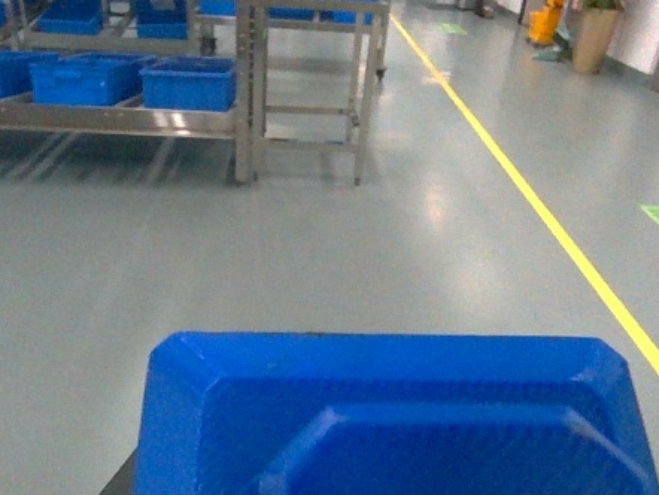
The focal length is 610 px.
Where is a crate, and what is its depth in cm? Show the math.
Location: (199, 93)
Edge pixels: (143, 81), (234, 85)
Apparent span = sqrt((234 - 143)^2 + (85 - 81)^2) = 91 px
Real span: about 35.8 cm
Distance from the camera = focal length * real span / apparent span = 610 * 35.8 / 91 = 240.0 cm
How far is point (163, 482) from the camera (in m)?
0.067
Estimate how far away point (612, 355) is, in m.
0.068
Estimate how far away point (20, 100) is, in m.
2.452
